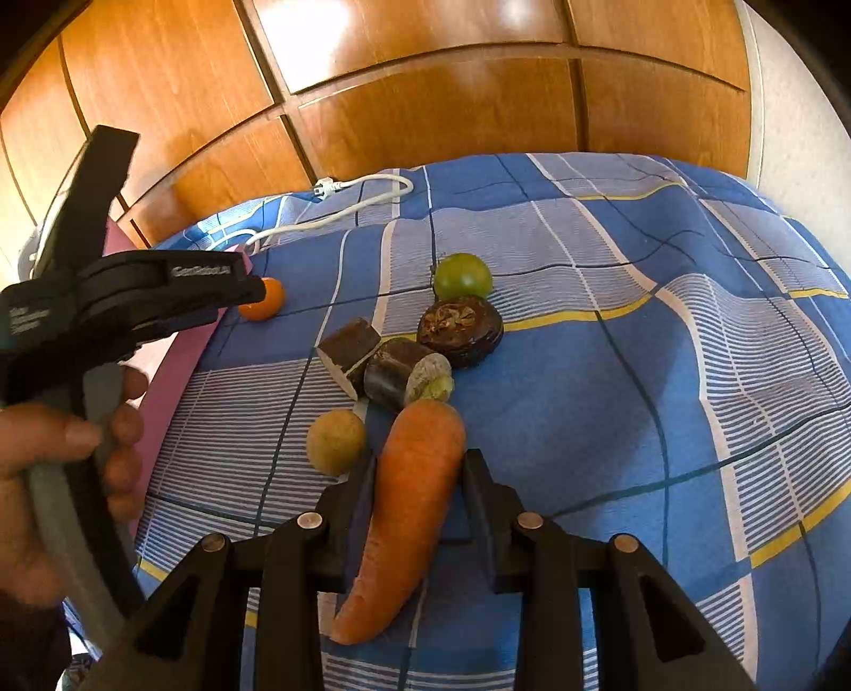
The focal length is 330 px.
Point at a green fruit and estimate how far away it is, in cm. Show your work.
Position in the image: (461, 276)
Edges: (432, 277), (491, 274)
Apparent size = sqrt((491 - 432)**2 + (277 - 274)**2) = 59 px
True size ~ 3.3 cm
Depth = focal length * true size / apparent size = 330 * 3.3 / 59 = 18.5 cm
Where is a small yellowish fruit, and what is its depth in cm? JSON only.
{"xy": [336, 441], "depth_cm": 12.9}
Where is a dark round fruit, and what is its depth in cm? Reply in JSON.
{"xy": [460, 329], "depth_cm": 14.9}
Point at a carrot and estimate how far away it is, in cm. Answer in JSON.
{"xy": [420, 494], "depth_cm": 10.1}
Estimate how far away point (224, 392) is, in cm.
19.3
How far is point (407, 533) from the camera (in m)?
0.096
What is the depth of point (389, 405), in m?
0.139
